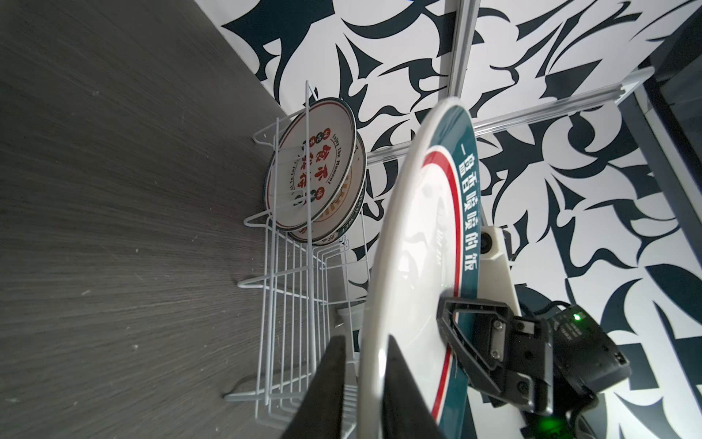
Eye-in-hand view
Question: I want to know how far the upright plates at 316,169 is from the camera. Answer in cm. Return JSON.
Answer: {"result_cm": 37}

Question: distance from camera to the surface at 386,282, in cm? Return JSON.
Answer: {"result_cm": 6}

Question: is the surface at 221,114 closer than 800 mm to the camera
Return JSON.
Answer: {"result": true}

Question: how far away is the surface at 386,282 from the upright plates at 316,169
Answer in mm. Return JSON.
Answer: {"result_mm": 324}

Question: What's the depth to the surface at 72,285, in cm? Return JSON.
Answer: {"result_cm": 16}

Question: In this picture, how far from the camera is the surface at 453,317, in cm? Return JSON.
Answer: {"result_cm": 19}

